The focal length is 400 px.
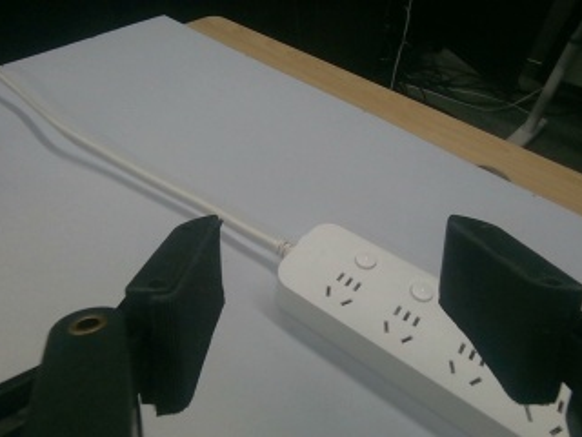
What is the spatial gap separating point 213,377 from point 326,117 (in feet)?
1.010

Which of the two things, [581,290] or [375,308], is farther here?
[375,308]

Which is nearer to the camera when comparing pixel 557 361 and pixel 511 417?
pixel 557 361

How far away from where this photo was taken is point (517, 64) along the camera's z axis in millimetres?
1337

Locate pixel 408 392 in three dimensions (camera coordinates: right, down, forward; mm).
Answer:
(71, 104, 237)

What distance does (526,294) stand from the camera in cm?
7.1

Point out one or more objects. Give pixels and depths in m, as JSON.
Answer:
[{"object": "strip", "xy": [413, 319], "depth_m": 0.241}]

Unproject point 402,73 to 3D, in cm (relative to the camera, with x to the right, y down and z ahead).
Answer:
(52.4, -67.8, 184.9)

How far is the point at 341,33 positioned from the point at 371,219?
45.66 inches

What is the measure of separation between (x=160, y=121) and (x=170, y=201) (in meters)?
0.131

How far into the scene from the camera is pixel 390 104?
0.491 metres

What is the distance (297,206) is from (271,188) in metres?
0.032

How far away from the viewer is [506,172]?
1.355 ft

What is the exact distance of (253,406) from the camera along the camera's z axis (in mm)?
233

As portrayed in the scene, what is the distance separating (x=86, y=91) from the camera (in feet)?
1.541

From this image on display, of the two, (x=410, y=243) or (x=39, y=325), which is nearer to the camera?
(x=39, y=325)

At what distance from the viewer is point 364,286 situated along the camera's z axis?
25.6 cm

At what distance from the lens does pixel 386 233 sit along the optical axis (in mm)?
330
